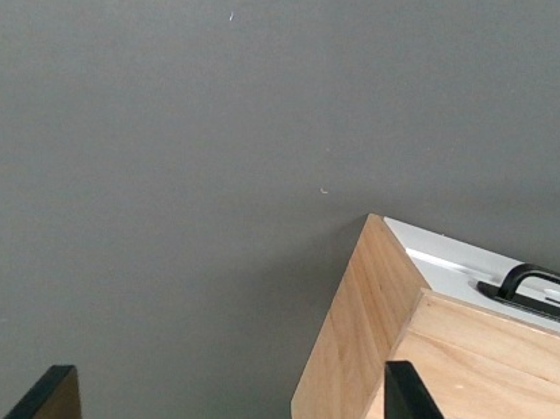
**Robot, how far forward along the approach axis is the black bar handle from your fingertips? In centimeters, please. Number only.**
26.2

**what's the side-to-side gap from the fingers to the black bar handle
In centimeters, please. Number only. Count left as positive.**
-20.5

